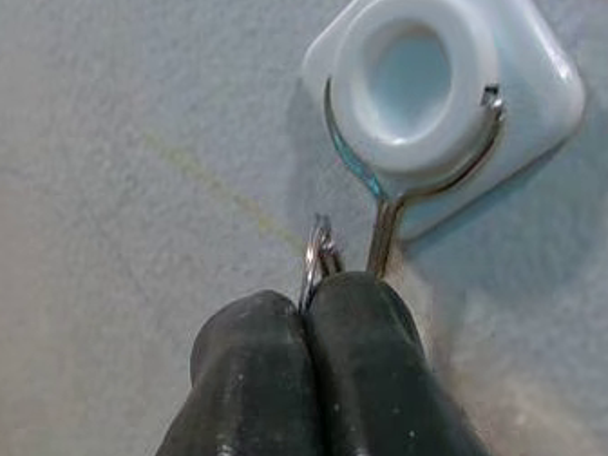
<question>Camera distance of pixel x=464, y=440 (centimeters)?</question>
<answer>6.7 centimeters.</answer>
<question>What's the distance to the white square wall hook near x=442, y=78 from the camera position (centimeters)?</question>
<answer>11.6 centimeters.</answer>
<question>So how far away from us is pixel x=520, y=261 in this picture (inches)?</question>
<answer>4.5 inches.</answer>
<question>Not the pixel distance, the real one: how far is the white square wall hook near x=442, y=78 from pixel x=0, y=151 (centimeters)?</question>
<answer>16.3 centimeters.</answer>
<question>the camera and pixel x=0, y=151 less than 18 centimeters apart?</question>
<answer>Nope.</answer>
